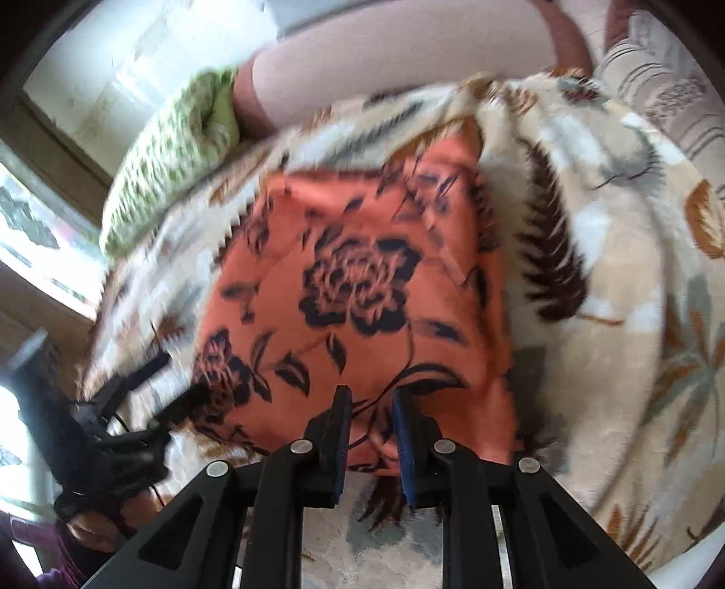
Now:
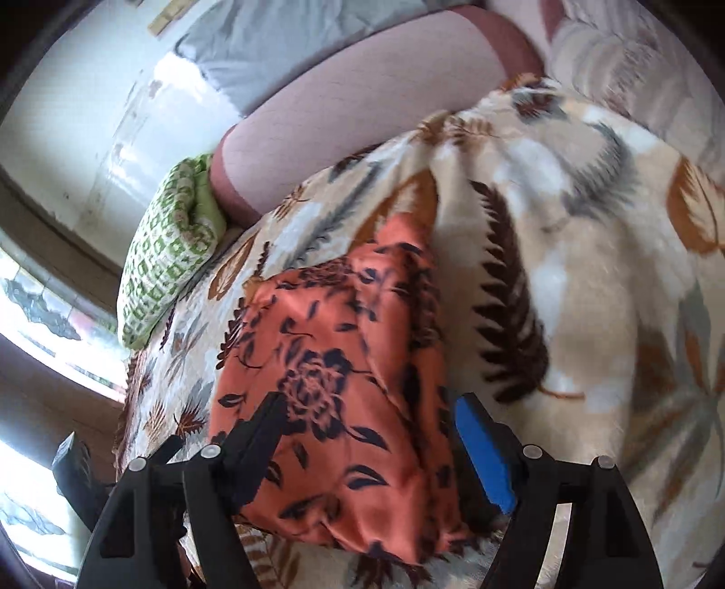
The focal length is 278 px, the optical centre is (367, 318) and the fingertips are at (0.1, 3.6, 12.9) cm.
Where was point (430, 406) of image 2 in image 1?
[497, 307]
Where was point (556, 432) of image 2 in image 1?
[596, 350]
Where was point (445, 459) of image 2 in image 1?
[508, 362]
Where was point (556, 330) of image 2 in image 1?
[594, 266]
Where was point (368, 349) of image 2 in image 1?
[440, 241]
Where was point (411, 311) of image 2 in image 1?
[476, 216]
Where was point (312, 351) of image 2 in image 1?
[356, 240]
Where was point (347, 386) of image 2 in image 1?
[410, 276]
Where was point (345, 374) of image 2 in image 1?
[408, 264]
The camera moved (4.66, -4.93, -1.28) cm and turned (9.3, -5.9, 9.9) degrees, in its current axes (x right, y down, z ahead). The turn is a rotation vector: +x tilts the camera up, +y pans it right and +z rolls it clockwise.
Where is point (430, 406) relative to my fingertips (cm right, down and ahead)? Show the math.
In image 1: (497, 307)
Lens distortion: small
With the camera's turn undone = (497, 307) rotated by (-9.3, 5.9, -9.9) degrees = (534, 327)
Parallax in x = 534 - 430 = 104 px
Pixels from centre = 534 - 367 = 167 px
Depth = (focal length * move right - pixels from centre * move ahead) / parallax = (278 * 4.66 - 167 * (-1.28)) / 104 = (1295.48 - (-213.76)) / 104 = 1509.24 / 104 = 14.5 cm
Right of the camera: about 3.5 cm
Down from the camera: about 4.9 cm
From the fingertips = (right, down, depth) - fingertips = (3.5, 4.9, 14.5) - (0.1, 3.6, 12.9) = (3.4, 1.3, 1.6) cm
Between the fingers? maybe
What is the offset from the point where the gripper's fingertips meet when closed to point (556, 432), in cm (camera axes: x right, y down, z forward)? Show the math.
In image 1: (596, 350)
Lens distortion: too large to triangulate
Estimated depth: about 12.2 cm
Right of the camera: about 10.8 cm
Down from the camera: about 6.5 cm
From the fingertips = (right, down, depth) - fingertips = (10.8, 6.5, 12.2) - (0.1, 3.6, 12.9) = (10.7, 2.9, -0.7) cm
Between the fingers? no
